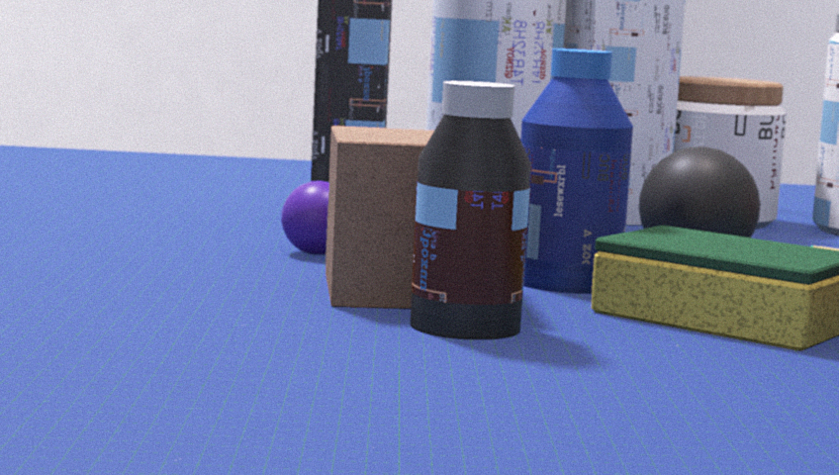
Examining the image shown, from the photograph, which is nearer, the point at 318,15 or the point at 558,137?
the point at 558,137

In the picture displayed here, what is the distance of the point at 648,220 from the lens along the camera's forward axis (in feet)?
2.63

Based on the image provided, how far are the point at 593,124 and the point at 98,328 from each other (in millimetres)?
259

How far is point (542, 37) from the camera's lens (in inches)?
36.71

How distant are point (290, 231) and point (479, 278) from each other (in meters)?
0.20

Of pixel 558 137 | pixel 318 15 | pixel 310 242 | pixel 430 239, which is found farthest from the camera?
pixel 318 15

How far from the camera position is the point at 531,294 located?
2.328ft

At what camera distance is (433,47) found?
3.132 feet

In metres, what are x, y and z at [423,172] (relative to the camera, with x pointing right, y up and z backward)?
(0.002, 0.027, -0.607)

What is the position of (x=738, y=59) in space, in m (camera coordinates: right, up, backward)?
(0.923, 0.514, -4.211)

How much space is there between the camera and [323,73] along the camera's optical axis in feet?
2.90

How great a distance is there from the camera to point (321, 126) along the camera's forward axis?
0.89 metres

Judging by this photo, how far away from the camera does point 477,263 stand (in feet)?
1.97

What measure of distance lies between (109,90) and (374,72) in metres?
2.73

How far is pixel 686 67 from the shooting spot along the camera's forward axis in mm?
4359

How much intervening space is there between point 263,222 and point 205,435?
0.45 metres

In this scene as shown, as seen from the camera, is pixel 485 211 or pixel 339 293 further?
pixel 339 293
